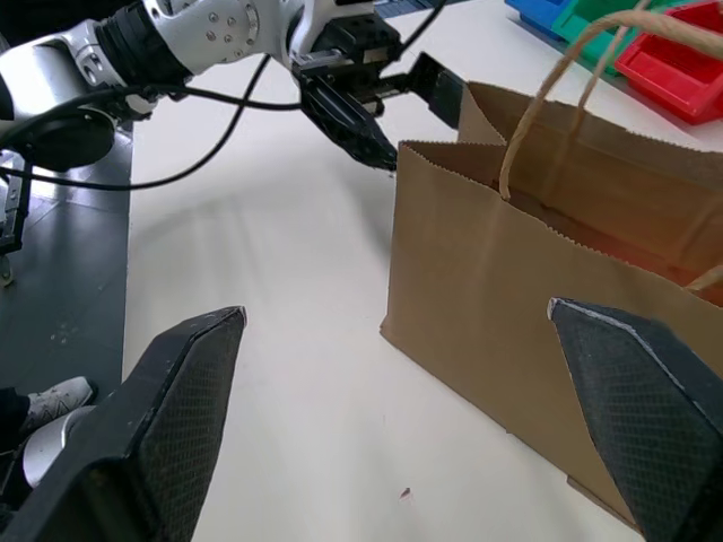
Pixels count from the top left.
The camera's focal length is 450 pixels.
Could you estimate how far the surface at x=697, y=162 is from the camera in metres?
0.229m.
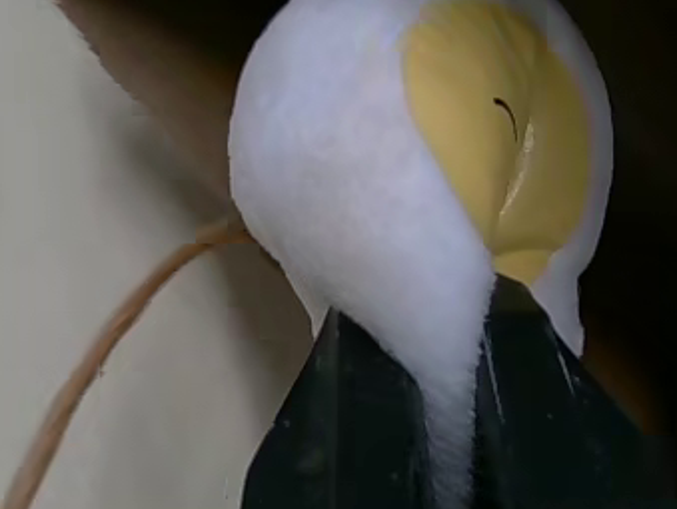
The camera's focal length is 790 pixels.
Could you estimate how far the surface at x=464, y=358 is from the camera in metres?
0.068m.
